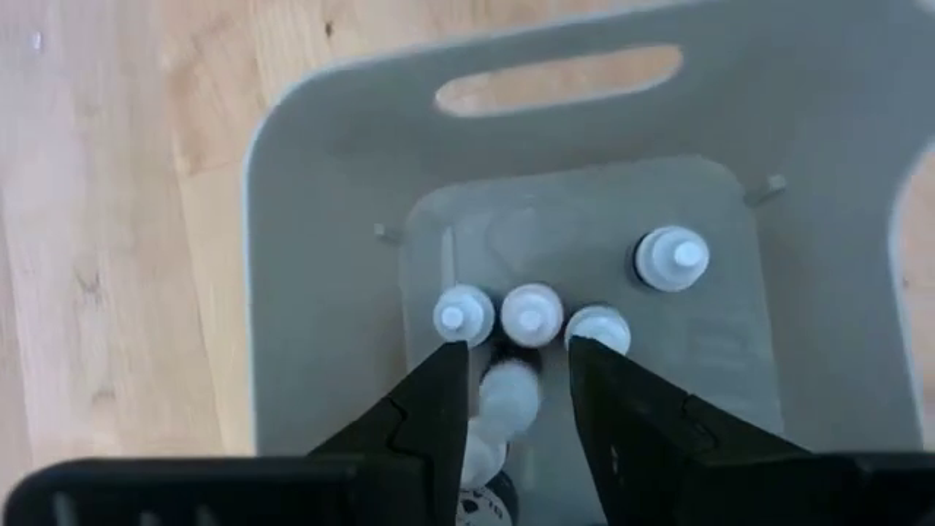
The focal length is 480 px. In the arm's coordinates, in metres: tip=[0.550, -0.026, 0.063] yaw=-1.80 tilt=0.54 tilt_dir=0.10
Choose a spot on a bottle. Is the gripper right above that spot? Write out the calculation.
Bottle: pixel (510, 393)
Where the gripper would land: (525, 348)
Offset right in the picture ≈ -0.004 m
Offset up in the picture ≈ -0.012 m
Picture right, in the arm's axes = (cos(yaw), sin(yaw)) = (cos(-1.80), sin(-1.80)) = (-0.227, -0.974)
Picture up, in the arm's axes = (-sin(yaw), cos(yaw)) = (0.974, -0.227)
Move = offset right × picture right + offset up × picture up = -0.004 × (-0.227, -0.974) + (-0.012) × (0.974, -0.227) = (-0.011, 0.007) m
Goal = tip + move = (0.550, -0.026) + (-0.011, 0.007) = (0.539, -0.019) m
Length of the move = √((-0.011)² + 0.007²) = 0.013 m
Lined up (within 0.02 m)? 0.013 < 0.02, so yes
